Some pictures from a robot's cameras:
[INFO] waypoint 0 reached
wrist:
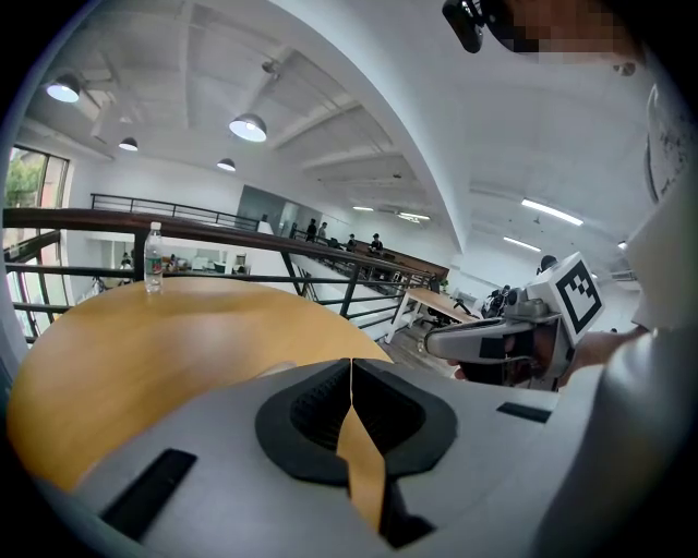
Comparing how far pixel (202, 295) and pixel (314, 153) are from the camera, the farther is pixel (314, 153).
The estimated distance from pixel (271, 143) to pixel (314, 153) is 1.48 m.
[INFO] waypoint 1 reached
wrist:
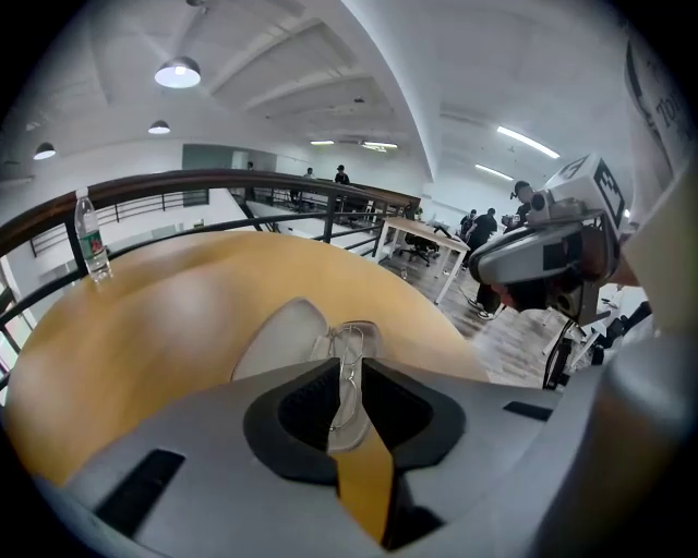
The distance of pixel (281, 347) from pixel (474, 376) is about 0.30 m.
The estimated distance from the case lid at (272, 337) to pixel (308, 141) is 7.09 m.
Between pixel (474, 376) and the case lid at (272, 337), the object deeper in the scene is pixel (474, 376).
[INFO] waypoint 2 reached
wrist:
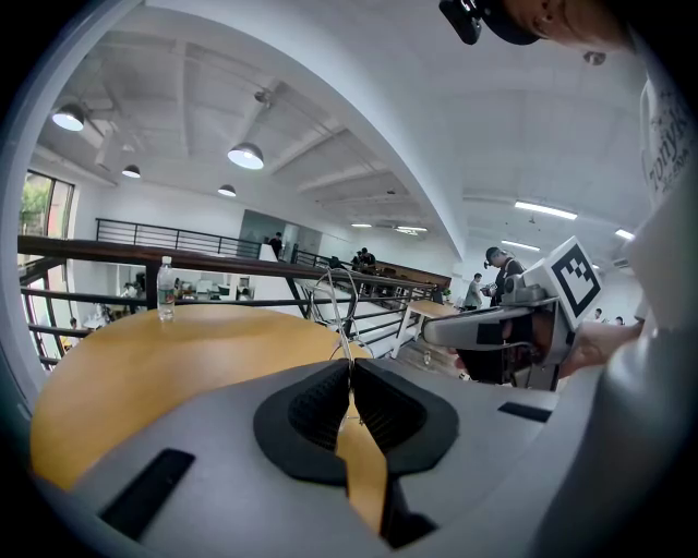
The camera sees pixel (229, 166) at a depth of 3.90 m.
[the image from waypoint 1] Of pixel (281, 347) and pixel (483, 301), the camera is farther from pixel (483, 301).
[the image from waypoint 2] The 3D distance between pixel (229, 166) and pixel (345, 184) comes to 3.80 m.
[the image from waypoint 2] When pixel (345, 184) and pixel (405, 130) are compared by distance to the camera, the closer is pixel (405, 130).
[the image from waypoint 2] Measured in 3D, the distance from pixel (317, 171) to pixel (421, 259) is 4.80 m.
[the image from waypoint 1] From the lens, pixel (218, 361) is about 0.16 m away.
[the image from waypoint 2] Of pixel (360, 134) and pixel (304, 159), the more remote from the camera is pixel (304, 159).
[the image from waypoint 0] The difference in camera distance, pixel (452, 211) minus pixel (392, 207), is -3.30 m.
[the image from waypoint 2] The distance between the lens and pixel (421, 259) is 6.06 m.
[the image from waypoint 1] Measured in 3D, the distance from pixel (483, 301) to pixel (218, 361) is 2.87 m.
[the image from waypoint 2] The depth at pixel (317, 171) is 4.51 m.
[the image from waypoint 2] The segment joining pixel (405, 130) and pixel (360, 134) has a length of 0.60 m.
